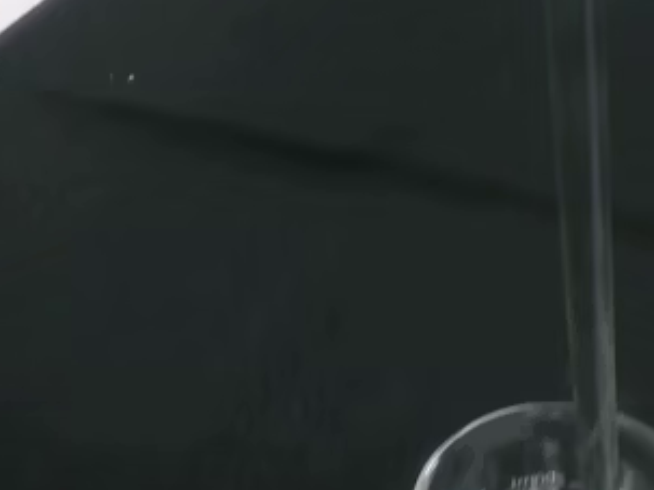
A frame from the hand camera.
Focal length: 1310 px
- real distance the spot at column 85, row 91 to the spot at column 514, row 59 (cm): 20.7
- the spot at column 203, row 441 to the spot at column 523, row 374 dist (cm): 11.4
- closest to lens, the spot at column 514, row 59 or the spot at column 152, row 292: spot at column 152, row 292
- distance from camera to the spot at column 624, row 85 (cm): 59.4
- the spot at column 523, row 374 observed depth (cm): 46.4
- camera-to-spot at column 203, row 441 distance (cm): 45.6
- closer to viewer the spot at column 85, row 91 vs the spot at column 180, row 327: spot at column 180, row 327
